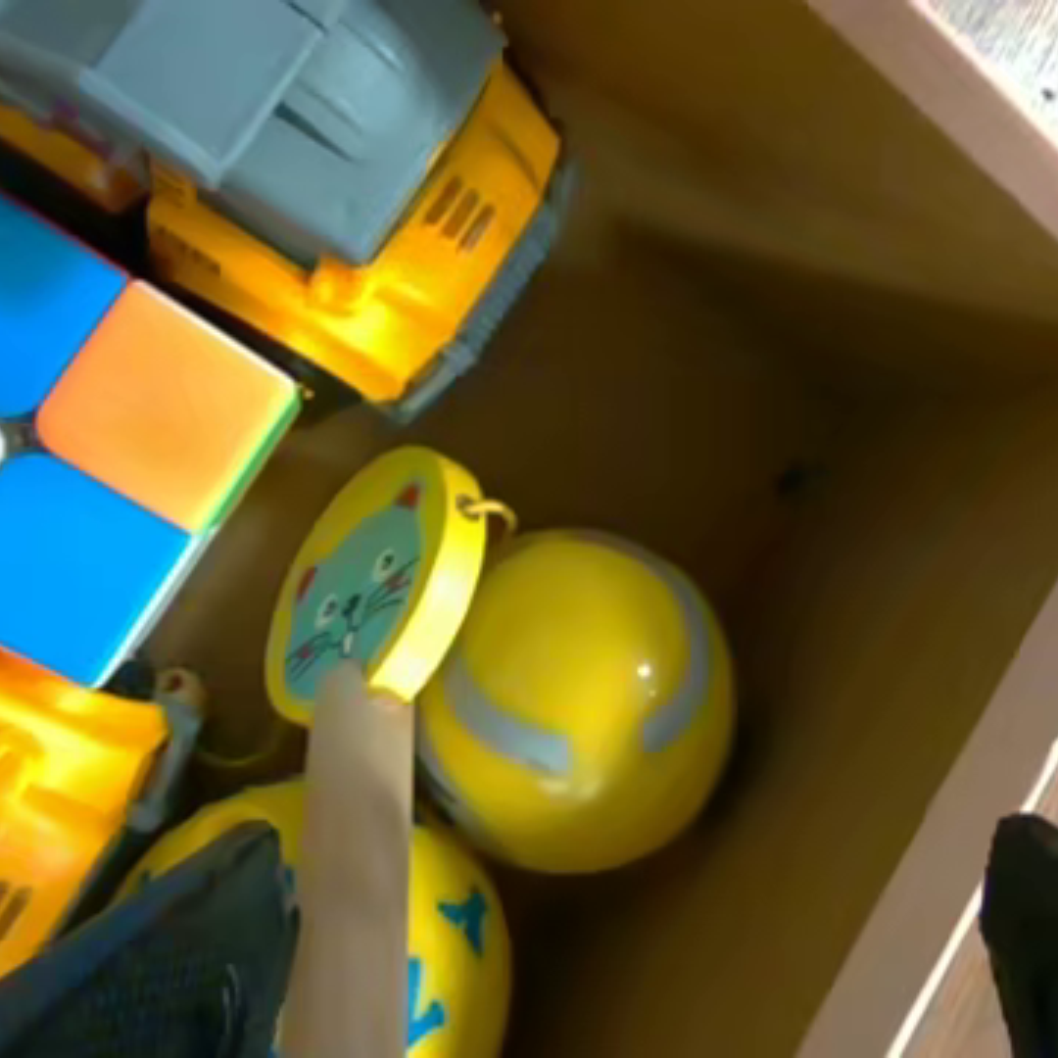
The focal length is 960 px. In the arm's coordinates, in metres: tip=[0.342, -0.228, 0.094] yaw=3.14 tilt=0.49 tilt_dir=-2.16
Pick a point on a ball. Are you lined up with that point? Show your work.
Ball: pixel (574, 718)
Where the gripper would land: (549, 744)
Offset right in the image: about 0.004 m
Offset up in the image: about 0.004 m
Image right, in the arm's axes = (cos(yaw), sin(yaw)) = (cos(3.14), sin(3.14)) = (-1.000, 0.002)
Image up, in the arm's axes = (-sin(yaw), cos(yaw)) = (-0.002, -1.000)
Move = offset right * image right + offset up * image up = 0.004 * (-1.000, 0.002) + 0.004 * (-0.002, -1.000) = (-0.004, -0.004) m
New position = tip + move = (0.342, -0.228) + (-0.004, -0.004) = (0.338, -0.232) m
Length of the move = sqrt((-0.004)^2 + (-0.004)^2) = 0.006 m
Lined up (within 0.02 m)? 0.006 < 0.02, so yes
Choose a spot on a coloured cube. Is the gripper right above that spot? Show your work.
Coloured cube: pixel (168, 409)
Where the gripper would land: (549, 744)
Offset right in the image: about -0.050 m
Offset up in the image: about 0.048 m
Image right, in the arm's axes = (cos(yaw), sin(yaw)) = (cos(3.14), sin(3.14)) = (-1.000, 0.002)
Image up, in the arm's axes = (-sin(yaw), cos(yaw)) = (-0.002, -1.000)
Move = offset right * image right + offset up * image up = -0.050 * (-1.000, 0.002) + 0.048 * (-0.002, -1.000) = (0.050, -0.048) m
New position = tip + move = (0.342, -0.228) + (0.050, -0.048) = (0.392, -0.276) m
Length of the move = sqrt(0.050^2 + (-0.048)^2) = 0.069 m
Lined up (within 0.02 m)? 0.069 >= 0.02, so no
